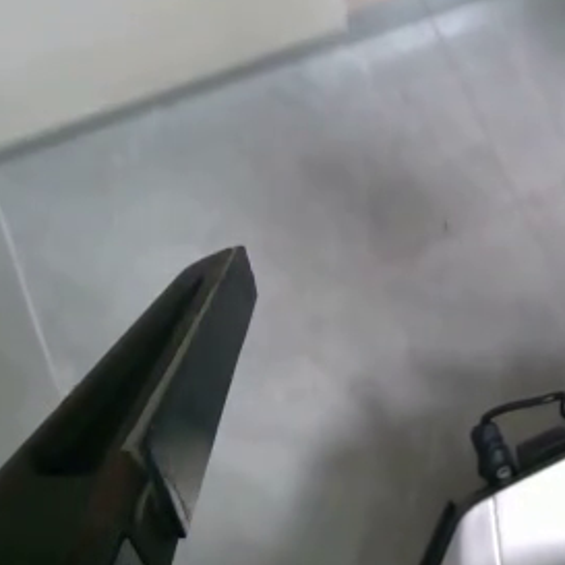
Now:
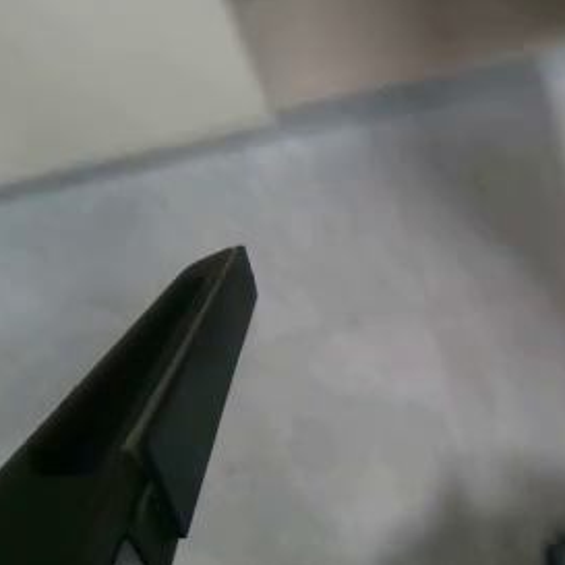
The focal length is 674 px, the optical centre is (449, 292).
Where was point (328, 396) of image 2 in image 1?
[435, 306]
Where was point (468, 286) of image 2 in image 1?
[553, 181]
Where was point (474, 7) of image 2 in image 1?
out of view
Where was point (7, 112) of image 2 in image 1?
[94, 35]
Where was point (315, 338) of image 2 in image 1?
[412, 250]
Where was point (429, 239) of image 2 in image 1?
[506, 138]
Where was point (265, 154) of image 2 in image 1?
[323, 66]
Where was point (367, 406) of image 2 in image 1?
[475, 311]
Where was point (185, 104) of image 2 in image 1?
[271, 12]
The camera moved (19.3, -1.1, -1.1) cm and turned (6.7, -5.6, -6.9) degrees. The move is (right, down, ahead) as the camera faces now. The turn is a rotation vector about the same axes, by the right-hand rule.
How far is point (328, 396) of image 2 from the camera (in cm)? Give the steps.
Same point in image 1: (435, 306)
Lens distortion: small
Corrected for the turn = (435, 306) rotated by (-6.7, 5.6, 6.9) degrees = (495, 388)
Parallax in x = 495 - 328 = 167 px
Pixels from centre = 495 - 449 = 46 px
Depth = (focal length · move right - pixels from centre · move ahead) / parallax = (674 · 19.3 - 46 · (-1.1)) / 167 = (13008.2 - (-50.6)) / 167 = 13058.8 / 167 = 78.2 cm
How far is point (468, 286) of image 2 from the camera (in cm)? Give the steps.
Same point in image 1: (553, 181)
Lens distortion: small
Corrected for the turn = (553, 181) rotated by (-6.7, 5.6, 6.9) degrees = (628, 277)
Parallax in x = 628 - 468 = 160 px
Pixels from centre = 628 - 449 = 179 px
Depth = (focal length · move right - pixels from centre · move ahead) / parallax = (674 · 19.3 - 179 · (-1.1)) / 160 = (13008.2 - (-196.9)) / 160 = 13205.1 / 160 = 82.5 cm
